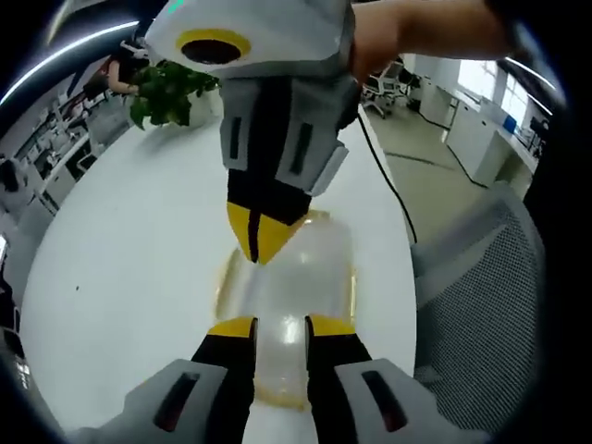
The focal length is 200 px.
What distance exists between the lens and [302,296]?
21.8 cm

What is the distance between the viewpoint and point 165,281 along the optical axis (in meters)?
0.230

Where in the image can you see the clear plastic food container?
[296,278]

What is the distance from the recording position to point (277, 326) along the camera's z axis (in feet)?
0.649

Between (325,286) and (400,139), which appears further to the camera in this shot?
(400,139)

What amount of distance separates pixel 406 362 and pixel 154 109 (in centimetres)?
75.9

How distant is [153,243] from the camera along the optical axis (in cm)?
27.0

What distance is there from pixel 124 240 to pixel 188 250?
17.0 cm

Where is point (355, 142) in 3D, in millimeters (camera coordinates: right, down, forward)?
(157, -193, 417)

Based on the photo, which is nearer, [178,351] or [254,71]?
[254,71]

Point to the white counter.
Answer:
(120,240)

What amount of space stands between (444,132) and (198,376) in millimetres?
3536

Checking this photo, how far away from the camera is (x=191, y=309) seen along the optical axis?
208mm

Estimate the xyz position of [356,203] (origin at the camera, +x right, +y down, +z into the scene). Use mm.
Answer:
(108, -33, 302)

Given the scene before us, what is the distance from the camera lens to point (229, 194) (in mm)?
127

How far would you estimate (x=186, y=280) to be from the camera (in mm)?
232

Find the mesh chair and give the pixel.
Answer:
(481, 314)

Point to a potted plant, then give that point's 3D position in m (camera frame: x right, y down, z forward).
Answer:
[166, 92], at (-0.326, -0.350, 0.355)

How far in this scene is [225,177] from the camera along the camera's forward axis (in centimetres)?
35.5

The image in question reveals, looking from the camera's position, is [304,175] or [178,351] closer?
[304,175]

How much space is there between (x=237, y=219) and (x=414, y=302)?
23.4 cm
